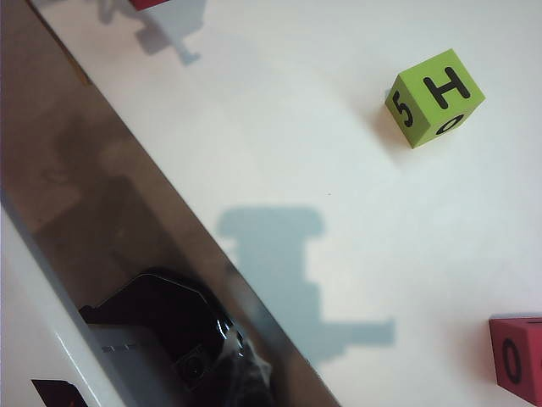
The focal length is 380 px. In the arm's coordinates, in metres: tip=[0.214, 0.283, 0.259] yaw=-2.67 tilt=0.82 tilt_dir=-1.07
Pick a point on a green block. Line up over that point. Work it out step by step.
Green block: at (434, 95)
Going straight down, the gripper lands at: (275, 321)
Offset right in the picture ≈ 0.124 m
Offset up in the picture ≈ 0.176 m
Picture right, in the arm's axes = (cos(yaw), sin(yaw)) = (cos(-2.67), sin(-2.67)) = (-0.891, -0.454)
Picture up, in the arm's axes = (-sin(yaw), cos(yaw)) = (0.454, -0.891)
Move = offset right × picture right + offset up × picture up = 0.124 × (-0.891, -0.454) + 0.176 × (0.454, -0.891) = (-0.031, -0.213) m
Goal = tip + move = (0.214, 0.283) + (-0.031, -0.213) = (0.183, 0.070) m
Length of the move = √((-0.031)² + (-0.213)²) = 0.215 m
Already lined up (within 0.02 m)? 0.215 ≥ 0.02, so no
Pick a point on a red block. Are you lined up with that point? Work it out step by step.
Red block: at (517, 337)
Going straight down, the gripper lands at: (275, 321)
Offset right in the picture ≈ 0.173 m
Offset up in the picture ≈ -0.006 m
Picture right, in the arm's axes = (cos(yaw), sin(yaw)) = (cos(-2.67), sin(-2.67)) = (-0.891, -0.454)
Picture up, in the arm's axes = (-sin(yaw), cos(yaw)) = (0.454, -0.891)
Move = offset right × picture right + offset up × picture up = 0.173 × (-0.891, -0.454) + (-0.006) × (0.454, -0.891) = (-0.157, -0.073) m
Goal = tip + move = (0.214, 0.283) + (-0.157, -0.073) = (0.057, 0.210) m
Length of the move = √((-0.157)² + (-0.073)²) = 0.173 m
Lined up (within 0.02 m)? 0.173 ≥ 0.02, so no
